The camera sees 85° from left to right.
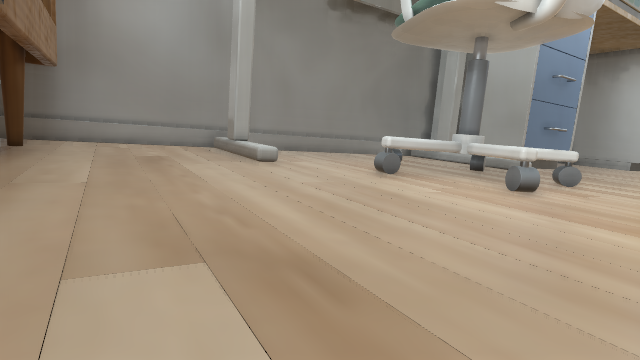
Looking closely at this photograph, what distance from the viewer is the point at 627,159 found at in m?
2.10

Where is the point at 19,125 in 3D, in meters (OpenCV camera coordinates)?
(-0.683, -0.124, 0.800)

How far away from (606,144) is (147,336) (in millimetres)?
2764

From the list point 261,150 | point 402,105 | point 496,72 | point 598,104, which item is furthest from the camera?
point 598,104

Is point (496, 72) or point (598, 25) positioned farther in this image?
point (598, 25)

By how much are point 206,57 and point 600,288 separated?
1.24 m

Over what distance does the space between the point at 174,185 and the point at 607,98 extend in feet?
8.71

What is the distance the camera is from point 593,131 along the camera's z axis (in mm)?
2240

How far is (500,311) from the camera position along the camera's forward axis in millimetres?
193

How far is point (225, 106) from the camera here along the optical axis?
1269 mm

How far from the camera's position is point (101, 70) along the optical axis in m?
1.06

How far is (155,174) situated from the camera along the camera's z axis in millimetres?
563

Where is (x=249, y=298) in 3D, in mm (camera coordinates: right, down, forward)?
(-37, 62, 185)

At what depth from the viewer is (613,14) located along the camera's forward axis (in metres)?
1.59

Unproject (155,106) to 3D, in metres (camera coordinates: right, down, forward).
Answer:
(-0.539, -0.241, 1.153)

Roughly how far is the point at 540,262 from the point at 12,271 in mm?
357

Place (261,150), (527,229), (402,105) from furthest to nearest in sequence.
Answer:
(402,105)
(261,150)
(527,229)

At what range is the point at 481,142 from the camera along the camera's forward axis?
90.9cm

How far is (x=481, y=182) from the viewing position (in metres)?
0.83

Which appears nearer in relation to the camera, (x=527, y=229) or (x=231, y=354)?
(x=231, y=354)

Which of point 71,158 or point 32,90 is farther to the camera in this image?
point 32,90

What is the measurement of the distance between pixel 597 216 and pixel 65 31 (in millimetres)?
1319

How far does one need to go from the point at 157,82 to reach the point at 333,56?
2.278ft
